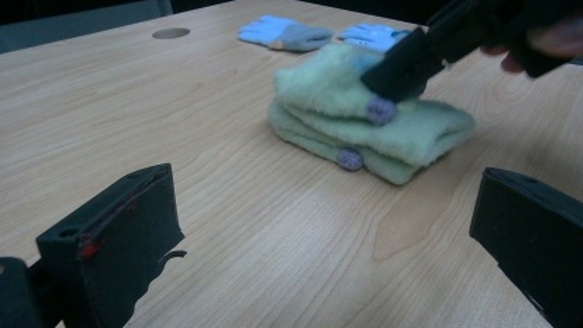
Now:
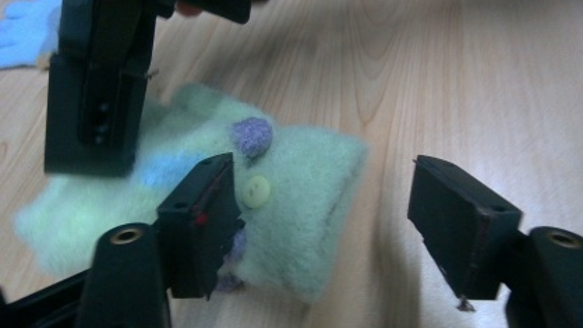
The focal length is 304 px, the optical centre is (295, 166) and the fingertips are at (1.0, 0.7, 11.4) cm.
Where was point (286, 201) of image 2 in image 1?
[405, 128]
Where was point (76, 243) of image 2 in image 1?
[303, 86]
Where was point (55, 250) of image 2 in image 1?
[291, 87]
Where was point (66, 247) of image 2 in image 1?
[297, 87]
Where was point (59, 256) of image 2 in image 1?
[291, 89]
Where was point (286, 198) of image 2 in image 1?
[406, 127]
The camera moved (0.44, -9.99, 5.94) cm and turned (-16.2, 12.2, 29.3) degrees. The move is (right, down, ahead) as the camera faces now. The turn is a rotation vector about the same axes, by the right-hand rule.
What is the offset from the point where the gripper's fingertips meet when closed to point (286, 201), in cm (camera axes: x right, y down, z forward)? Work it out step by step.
In image 1: (405, 128)
Lens distortion: small
Without the rotation = (405, 128) rotated by (16.2, -12.2, -29.3) degrees = (289, 5)
Parallax in y = 5 - 201 = -196 px
Pixels from centre = 5 - 166 = -161 px
Depth = (focal length * move down - pixels from centre * move ahead) / parallax = (304 * (-9.99) - (-161) * 5.94) / (-196) = (-3036.96 - (-956.34)) / (-196) = -2080.62 / (-196) = 10.6 cm
Right of the camera = (x - centre x) * depth / focal length = (286 - 295) * 10.6 / 304 = -0.3 cm
Down from the camera = (y - centre y) * depth / focal length = (201 - 166) * 10.6 / 304 = 1.2 cm
Offset = (right, down, depth) - fingertips = (-0.3, 1.2, 10.6) - (1.0, 0.7, 11.4) = (-1.3, 0.5, -0.8) cm
Between the fingers? yes
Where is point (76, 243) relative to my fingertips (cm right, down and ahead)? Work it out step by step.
In image 1: (303, 86)
Lens distortion: small
Without the rotation = (303, 86) rotated by (16.2, -12.2, -29.3) degrees = (166, 8)
Parallax in y = 8 - 243 = -235 px
Pixels from centre = 8 - 166 = -158 px
Depth = (focal length * move down - pixels from centre * move ahead) / parallax = (304 * (-9.99) - (-158) * 5.94) / (-235) = (-3036.96 - (-938.52)) / (-235) = -2098.44 / (-235) = 8.9 cm
Right of the camera = (x - centre x) * depth / focal length = (76 - 295) * 8.9 / 304 = -6.4 cm
Down from the camera = (y - centre y) * depth / focal length = (243 - 166) * 8.9 / 304 = 2.3 cm
Offset = (right, down, depth) - fingertips = (-6.4, 2.3, 8.9) - (1.0, 0.7, 11.4) = (-7.4, 1.6, -2.5) cm
Between the fingers? no
